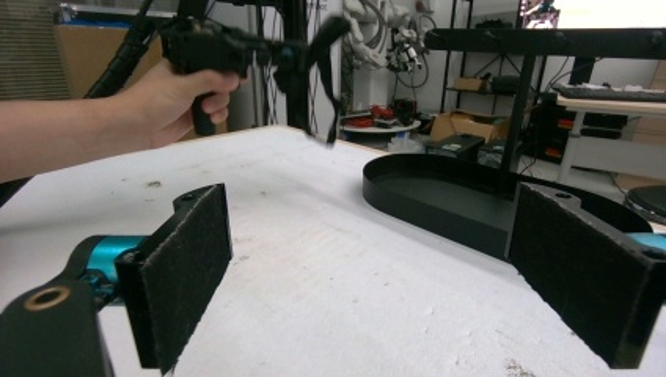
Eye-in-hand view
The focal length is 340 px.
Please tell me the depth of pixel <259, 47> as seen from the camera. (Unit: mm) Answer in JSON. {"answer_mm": 325}
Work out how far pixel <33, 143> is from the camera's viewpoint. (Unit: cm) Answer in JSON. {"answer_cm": 28}
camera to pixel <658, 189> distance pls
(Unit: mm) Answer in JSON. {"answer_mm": 1027}
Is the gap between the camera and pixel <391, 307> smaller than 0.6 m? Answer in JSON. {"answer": true}
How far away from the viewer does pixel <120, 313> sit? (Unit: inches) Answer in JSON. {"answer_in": 10}
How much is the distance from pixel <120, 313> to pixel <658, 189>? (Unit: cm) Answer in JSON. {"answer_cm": 139}
